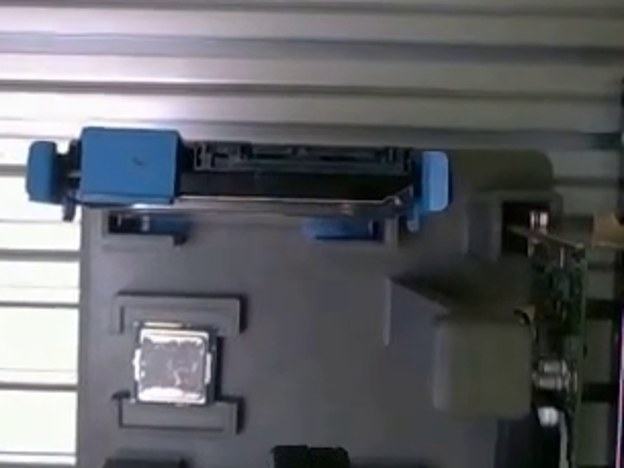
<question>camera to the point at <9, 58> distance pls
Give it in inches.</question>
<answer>14.5 in, roughly.</answer>
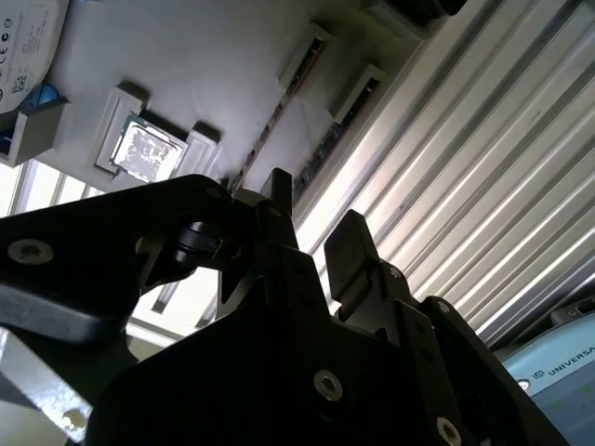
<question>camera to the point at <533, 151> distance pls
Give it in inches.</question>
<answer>9.7 in, roughly.</answer>
